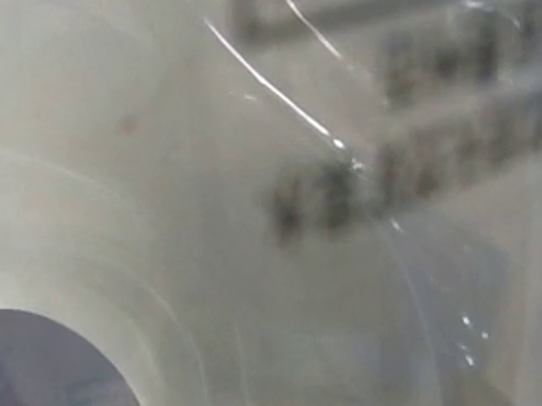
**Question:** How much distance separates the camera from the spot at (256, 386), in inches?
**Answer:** The camera is 5.5 in from the spot at (256, 386).

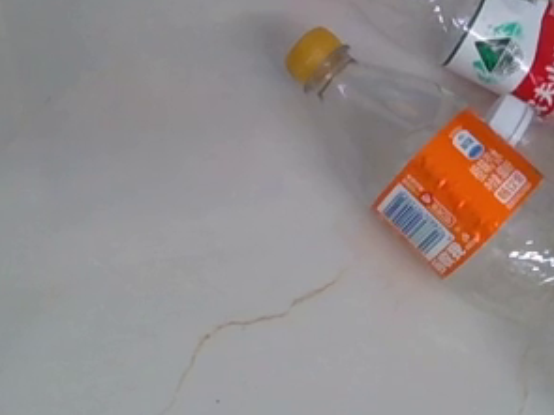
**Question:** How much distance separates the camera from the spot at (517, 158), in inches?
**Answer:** The camera is 13.3 in from the spot at (517, 158).

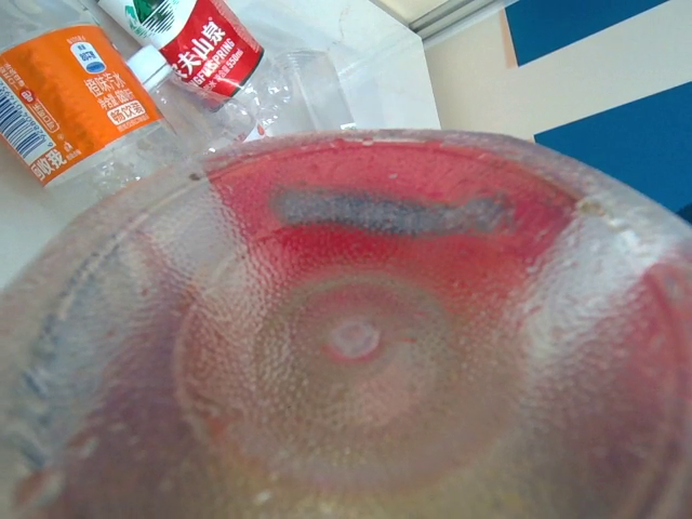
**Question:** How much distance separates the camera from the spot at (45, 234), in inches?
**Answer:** The camera is 8.9 in from the spot at (45, 234).

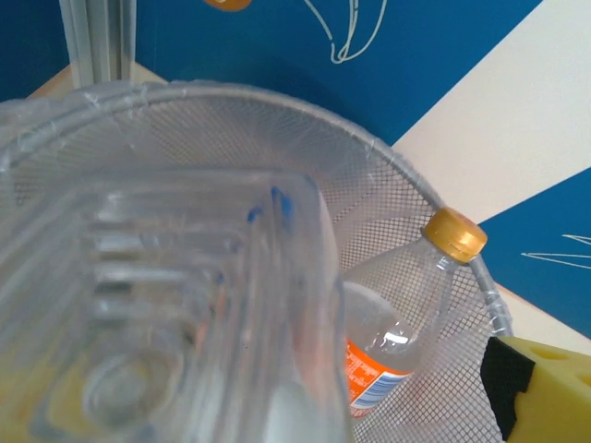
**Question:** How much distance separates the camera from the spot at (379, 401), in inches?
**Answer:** The camera is 8.6 in from the spot at (379, 401).

